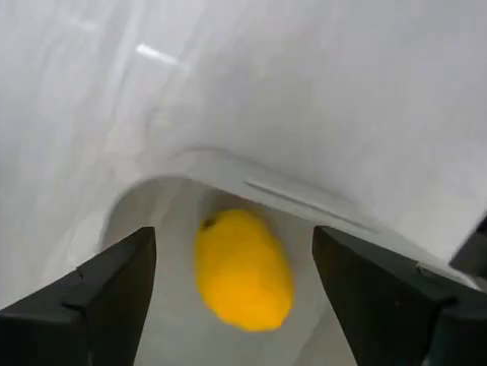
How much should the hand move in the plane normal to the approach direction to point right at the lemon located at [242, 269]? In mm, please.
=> Move 9 millimetres to the right and 34 millimetres down.
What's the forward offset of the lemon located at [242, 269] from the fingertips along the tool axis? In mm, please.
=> That'd be 35 millimetres.
